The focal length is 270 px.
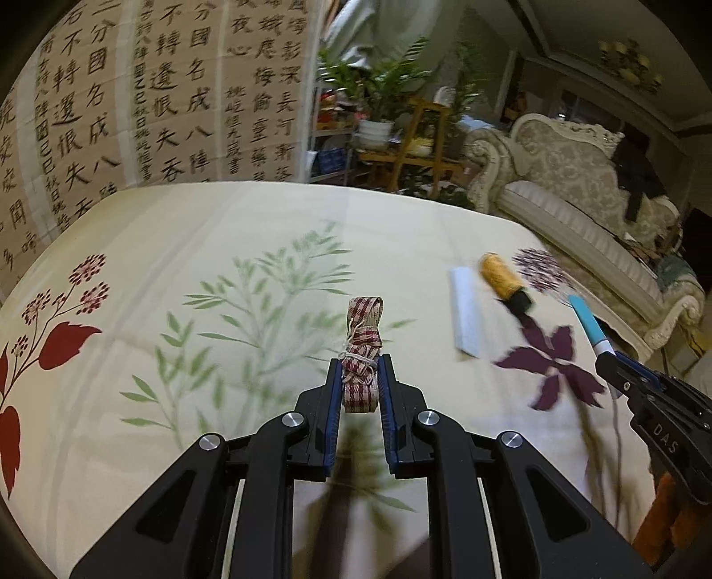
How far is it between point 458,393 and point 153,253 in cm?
29.9

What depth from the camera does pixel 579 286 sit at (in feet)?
3.924

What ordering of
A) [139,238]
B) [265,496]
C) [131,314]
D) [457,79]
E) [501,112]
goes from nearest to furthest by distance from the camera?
[265,496], [131,314], [139,238], [457,79], [501,112]

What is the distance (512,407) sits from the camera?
15.8 centimetres

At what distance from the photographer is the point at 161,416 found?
0.117m

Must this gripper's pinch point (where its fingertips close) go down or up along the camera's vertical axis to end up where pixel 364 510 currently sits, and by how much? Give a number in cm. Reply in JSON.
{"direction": "down", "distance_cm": 7.0}

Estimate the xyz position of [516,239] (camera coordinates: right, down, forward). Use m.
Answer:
(0.228, -0.087, 0.345)

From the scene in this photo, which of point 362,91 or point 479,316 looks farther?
point 362,91

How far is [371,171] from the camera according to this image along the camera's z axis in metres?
1.295

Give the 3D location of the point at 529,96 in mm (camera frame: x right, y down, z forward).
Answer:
(3029, -3617, 3131)

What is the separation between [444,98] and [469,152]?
158.5cm

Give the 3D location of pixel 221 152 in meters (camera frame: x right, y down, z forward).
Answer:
(-0.431, -0.459, 0.687)

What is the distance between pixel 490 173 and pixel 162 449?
1695 mm

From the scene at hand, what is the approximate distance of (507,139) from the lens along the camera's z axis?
128.5cm

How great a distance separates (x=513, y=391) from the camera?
16.8 cm

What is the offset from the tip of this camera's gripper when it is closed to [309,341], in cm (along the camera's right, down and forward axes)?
(-3.3, -0.7, 4.8)

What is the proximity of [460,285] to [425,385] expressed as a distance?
0.118 metres

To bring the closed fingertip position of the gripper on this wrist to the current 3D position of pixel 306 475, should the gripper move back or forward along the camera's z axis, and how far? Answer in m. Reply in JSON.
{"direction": "back", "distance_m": 0.069}

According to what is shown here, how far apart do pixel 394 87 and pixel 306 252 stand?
1.088 meters

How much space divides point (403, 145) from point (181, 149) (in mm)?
856

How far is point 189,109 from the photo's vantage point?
0.517m

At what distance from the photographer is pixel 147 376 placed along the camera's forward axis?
13.2cm

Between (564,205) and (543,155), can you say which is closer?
(564,205)

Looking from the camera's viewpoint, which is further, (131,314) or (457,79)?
(457,79)

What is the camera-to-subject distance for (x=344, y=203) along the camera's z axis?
13.08 inches

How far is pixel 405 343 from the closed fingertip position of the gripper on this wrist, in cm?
6.7

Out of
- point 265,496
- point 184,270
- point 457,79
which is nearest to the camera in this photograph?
point 265,496
